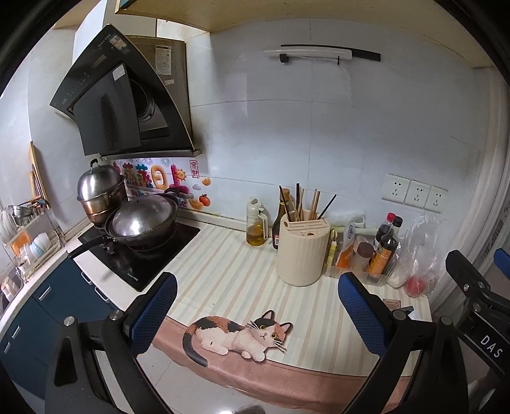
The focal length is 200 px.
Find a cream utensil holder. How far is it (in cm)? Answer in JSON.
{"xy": [303, 252], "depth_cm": 49.9}
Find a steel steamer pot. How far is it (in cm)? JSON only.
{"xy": [100, 188], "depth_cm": 70.4}
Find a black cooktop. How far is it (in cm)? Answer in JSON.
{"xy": [134, 255], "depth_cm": 68.2}
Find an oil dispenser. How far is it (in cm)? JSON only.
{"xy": [257, 228], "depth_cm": 70.5}
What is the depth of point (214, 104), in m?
0.586
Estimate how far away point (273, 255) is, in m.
0.698
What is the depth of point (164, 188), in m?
0.896
